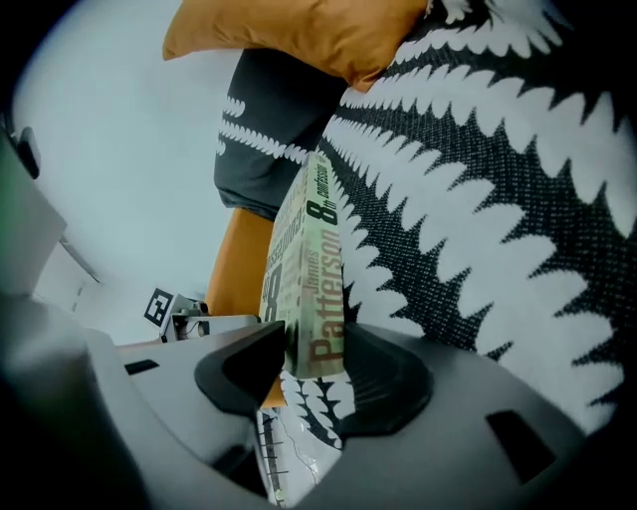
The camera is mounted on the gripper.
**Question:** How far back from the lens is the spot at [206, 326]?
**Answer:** 0.167 m

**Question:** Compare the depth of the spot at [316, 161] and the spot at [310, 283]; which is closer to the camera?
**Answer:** the spot at [310, 283]

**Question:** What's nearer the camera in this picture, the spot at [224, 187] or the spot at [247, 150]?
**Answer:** the spot at [247, 150]

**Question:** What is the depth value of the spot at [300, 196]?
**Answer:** 0.143 m

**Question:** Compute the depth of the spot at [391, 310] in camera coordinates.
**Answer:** 0.077 m

